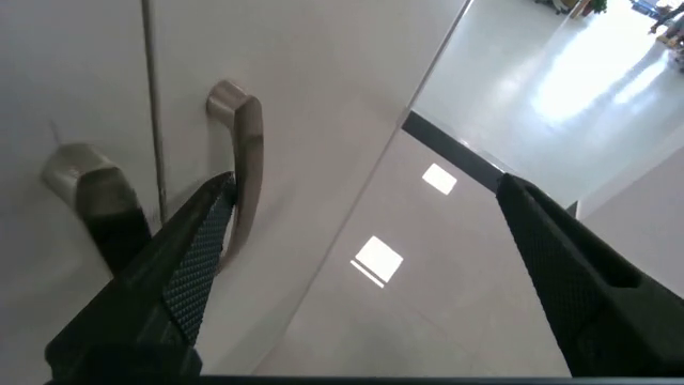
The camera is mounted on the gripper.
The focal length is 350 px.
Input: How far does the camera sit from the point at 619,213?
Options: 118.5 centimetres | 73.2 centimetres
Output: 118.5 centimetres
